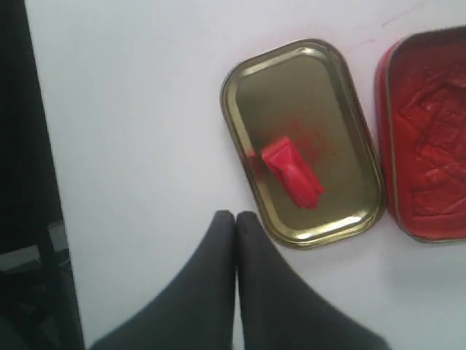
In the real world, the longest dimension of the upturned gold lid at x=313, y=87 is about 14.3 centimeters.
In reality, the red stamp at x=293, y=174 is 2.4 centimeters wide.
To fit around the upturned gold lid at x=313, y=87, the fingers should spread 9.0 centimeters.
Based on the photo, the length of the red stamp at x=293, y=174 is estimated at 5.4 centimeters.
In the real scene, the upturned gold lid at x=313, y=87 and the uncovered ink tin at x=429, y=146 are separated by 8.8 centimeters, point to point.
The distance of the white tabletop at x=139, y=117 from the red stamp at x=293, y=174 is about 11.8 centimeters.
